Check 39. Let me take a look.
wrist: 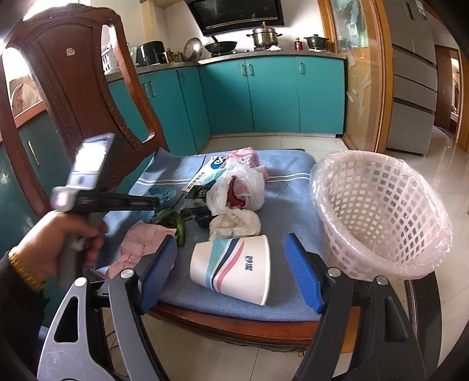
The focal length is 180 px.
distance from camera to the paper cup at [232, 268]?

Approximately 0.182 metres.

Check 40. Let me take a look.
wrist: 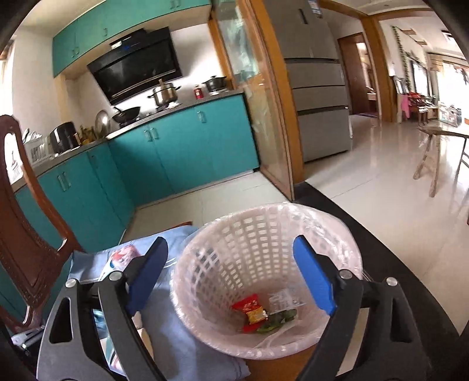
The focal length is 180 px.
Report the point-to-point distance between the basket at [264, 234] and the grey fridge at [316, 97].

Approximately 1.496 metres.

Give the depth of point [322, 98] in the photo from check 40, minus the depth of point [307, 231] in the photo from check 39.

1.095 metres.

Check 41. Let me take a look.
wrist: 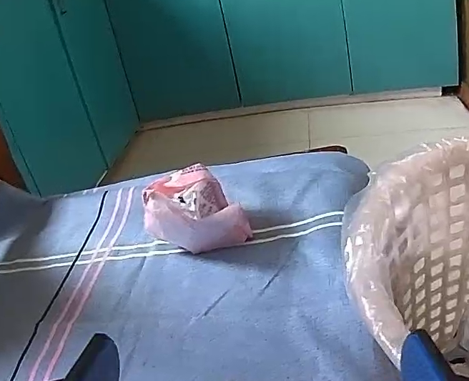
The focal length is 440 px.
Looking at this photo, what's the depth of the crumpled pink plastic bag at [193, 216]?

Approximately 0.322 metres.

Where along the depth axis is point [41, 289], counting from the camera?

Approximately 0.374 metres.

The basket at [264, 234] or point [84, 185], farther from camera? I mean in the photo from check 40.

Point [84, 185].

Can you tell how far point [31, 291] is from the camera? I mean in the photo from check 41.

Approximately 0.376 metres.

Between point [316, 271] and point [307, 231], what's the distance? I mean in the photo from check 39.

Approximately 0.175 metres.

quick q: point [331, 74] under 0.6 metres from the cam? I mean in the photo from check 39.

Nope.

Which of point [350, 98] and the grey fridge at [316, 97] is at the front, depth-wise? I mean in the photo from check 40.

The grey fridge at [316, 97].

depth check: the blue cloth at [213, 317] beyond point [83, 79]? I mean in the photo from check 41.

Nope.

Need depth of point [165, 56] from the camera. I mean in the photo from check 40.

Approximately 1.339 metres.

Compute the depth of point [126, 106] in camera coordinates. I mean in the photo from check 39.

Approximately 0.686 metres.

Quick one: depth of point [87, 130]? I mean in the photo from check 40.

Approximately 1.388 metres.

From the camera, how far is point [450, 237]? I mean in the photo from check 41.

Approximately 0.353 metres.

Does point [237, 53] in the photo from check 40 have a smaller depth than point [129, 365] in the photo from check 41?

Nope.

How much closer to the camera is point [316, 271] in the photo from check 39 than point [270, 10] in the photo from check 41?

1.381 metres.

